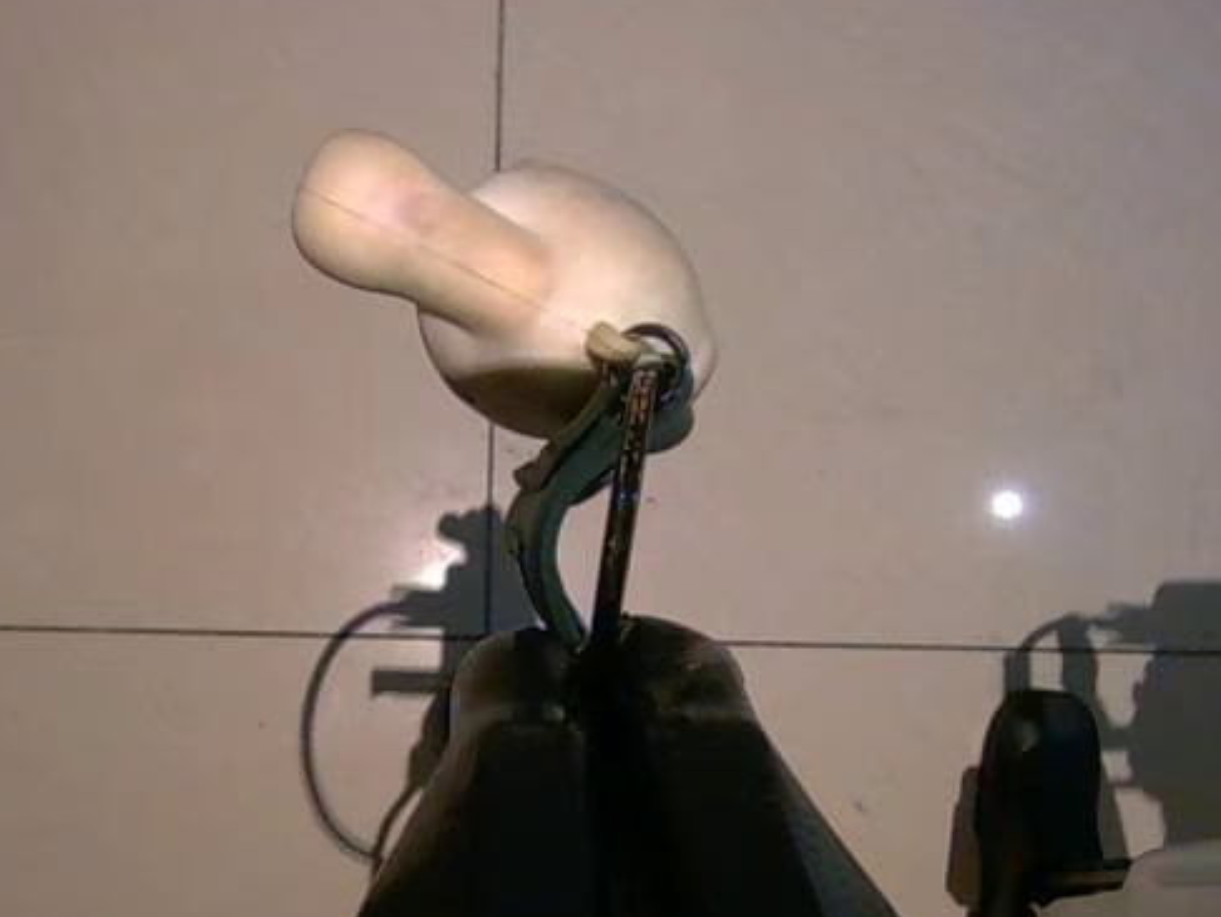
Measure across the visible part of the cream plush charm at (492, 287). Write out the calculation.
Actual size ≈ 2.8 cm
Endpoints: (429, 358), (590, 178)
Size in pixels = √((590 − 429)² + (358 − 178)²) = 241 px
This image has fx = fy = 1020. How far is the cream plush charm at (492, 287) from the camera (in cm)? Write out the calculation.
Distance from the camera = focal length × actual size / size in pixels = 1020 × 2.8 / 241 = 11.9 cm
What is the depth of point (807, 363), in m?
0.634
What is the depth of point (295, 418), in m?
0.615
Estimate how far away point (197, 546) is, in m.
0.614
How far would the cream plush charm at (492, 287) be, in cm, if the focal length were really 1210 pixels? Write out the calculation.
Distance from the camera = focal length × actual size / size in pixels = 1210 × 2.8 / 241 = 14.1 cm
